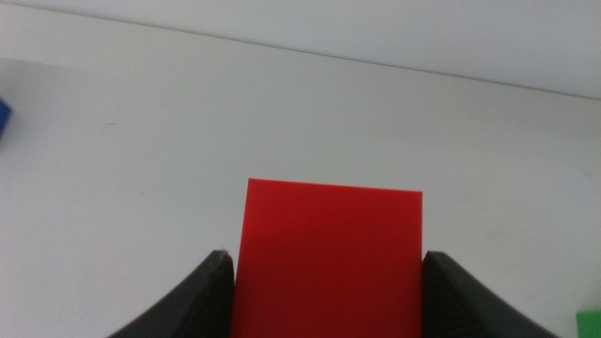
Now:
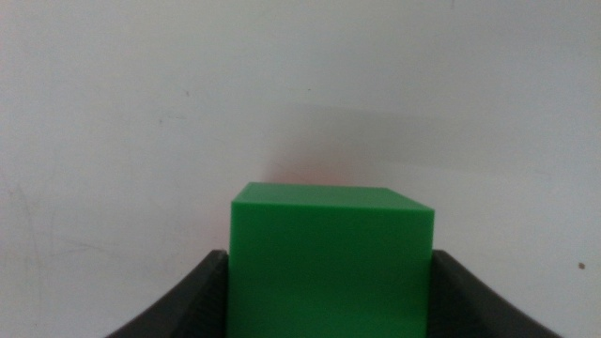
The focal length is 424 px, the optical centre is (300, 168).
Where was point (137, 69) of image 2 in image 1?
hidden
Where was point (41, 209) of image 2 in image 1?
out of view
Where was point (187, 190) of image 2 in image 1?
out of view
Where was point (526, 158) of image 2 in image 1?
out of view
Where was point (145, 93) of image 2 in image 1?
hidden
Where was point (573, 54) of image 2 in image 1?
hidden
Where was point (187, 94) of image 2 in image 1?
hidden
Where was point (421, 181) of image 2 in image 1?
out of view
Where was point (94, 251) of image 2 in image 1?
out of view
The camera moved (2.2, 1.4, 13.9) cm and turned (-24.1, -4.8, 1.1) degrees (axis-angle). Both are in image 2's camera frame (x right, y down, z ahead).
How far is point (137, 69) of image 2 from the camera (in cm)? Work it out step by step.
In image 1: hidden, so can't triangulate
Depth by eye ≈ 22.2 cm
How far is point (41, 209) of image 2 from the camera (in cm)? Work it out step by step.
In image 1: out of view, so can't triangulate
Depth by eye ≈ 22.2 cm
